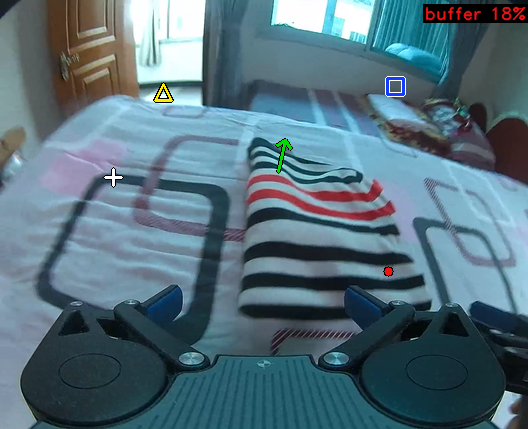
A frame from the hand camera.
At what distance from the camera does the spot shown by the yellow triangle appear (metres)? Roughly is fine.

2.67

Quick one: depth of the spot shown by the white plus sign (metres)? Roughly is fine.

0.32

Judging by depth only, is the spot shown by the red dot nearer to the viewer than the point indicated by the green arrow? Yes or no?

yes

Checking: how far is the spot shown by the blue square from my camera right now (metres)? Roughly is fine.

1.60

